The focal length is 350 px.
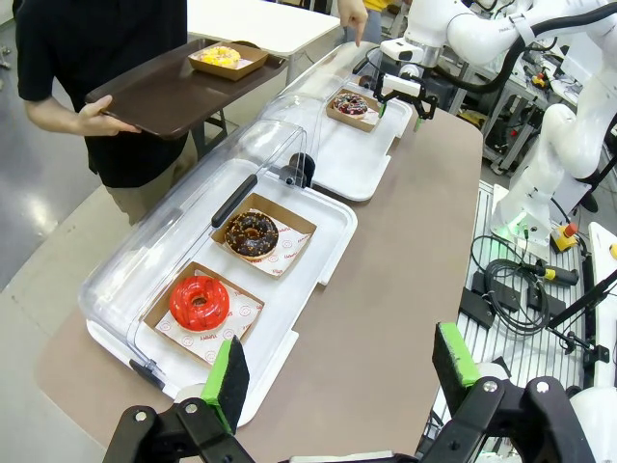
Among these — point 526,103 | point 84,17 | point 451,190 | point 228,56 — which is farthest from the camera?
point 526,103

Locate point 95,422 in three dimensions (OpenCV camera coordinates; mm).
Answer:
(-317, 277, 400)

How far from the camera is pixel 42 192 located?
163.9 centimetres

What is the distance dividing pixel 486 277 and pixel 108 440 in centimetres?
89.0

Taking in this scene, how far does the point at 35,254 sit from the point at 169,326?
1.54 m

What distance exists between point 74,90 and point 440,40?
29.54 inches

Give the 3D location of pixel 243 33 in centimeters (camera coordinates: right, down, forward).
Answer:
(-25.5, -79.9, 119.6)

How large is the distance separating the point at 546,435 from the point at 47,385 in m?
0.62

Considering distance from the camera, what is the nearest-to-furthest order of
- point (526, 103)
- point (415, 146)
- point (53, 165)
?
point (415, 146) < point (53, 165) < point (526, 103)

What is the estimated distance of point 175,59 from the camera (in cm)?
62.3

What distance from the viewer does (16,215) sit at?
1.52 meters

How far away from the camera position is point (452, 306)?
0.61 meters

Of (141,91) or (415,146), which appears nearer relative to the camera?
(141,91)

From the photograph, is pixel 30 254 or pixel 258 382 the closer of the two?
pixel 258 382

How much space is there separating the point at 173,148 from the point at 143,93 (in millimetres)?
285

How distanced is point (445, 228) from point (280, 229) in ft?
1.19

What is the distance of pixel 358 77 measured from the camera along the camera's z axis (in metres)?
1.00

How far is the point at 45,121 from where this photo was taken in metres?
0.51

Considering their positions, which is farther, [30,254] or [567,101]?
[567,101]

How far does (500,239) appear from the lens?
0.93 meters

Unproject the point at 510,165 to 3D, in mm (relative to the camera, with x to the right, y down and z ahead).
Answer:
(1557, -548, 2338)

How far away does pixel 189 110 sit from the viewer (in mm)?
520

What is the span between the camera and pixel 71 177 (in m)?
1.73
